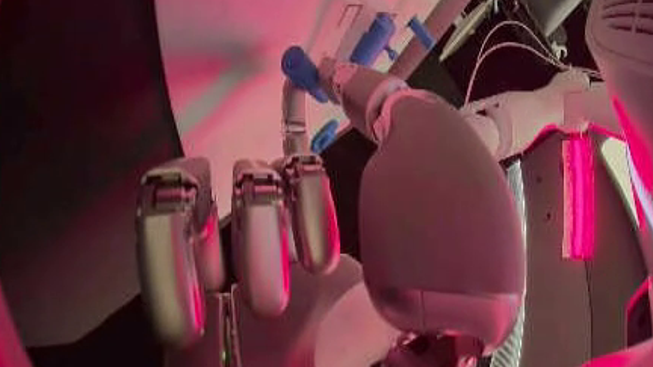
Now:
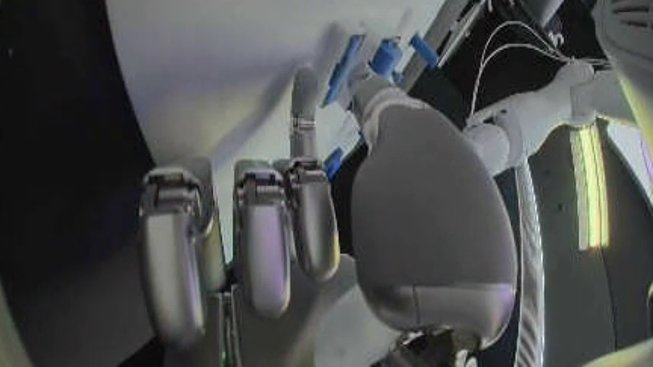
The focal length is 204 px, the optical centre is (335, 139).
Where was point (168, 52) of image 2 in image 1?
out of view
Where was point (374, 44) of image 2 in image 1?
[370, 16]
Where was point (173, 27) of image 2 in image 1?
out of view
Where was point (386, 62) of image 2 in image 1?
[381, 34]
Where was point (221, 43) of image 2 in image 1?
out of view
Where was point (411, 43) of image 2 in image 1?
[410, 24]
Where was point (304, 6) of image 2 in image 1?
out of view
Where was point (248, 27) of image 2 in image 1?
out of view
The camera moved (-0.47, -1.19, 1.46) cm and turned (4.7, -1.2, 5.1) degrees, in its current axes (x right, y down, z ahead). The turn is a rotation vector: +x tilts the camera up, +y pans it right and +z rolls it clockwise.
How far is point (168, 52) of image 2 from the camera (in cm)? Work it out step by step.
In image 1: out of view, so can't triangulate
Estimated depth ≈ 5.4 cm
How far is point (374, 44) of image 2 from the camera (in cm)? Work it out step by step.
In image 1: (370, 16)
Lens distortion: too large to triangulate
Estimated depth ≈ 14.2 cm
